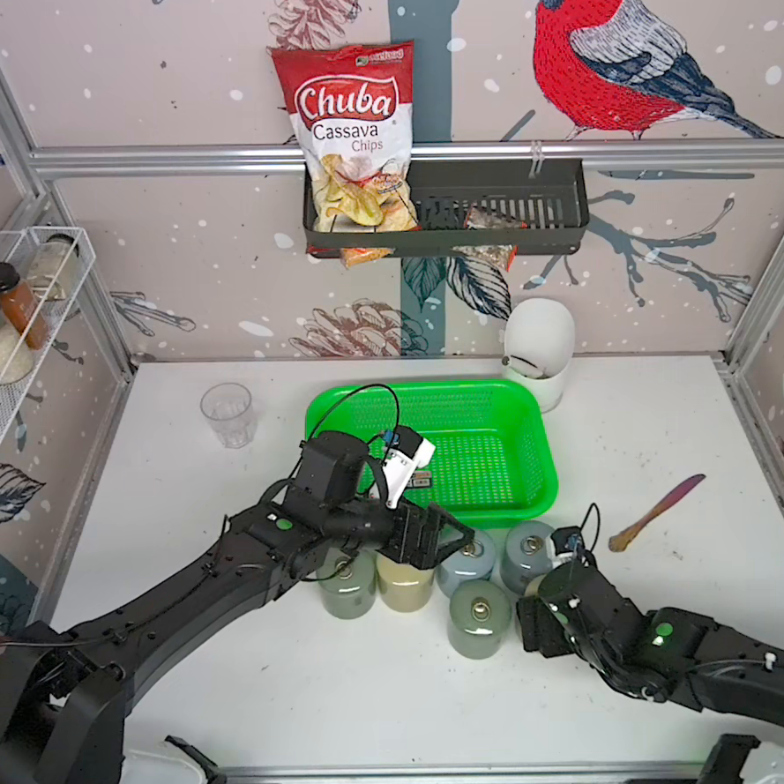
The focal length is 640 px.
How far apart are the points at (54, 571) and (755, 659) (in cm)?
96.6
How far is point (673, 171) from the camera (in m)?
1.013
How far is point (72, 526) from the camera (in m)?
1.063
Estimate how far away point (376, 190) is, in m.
0.885
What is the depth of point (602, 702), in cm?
83.2
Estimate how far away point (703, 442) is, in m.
1.106
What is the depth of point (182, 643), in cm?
59.6
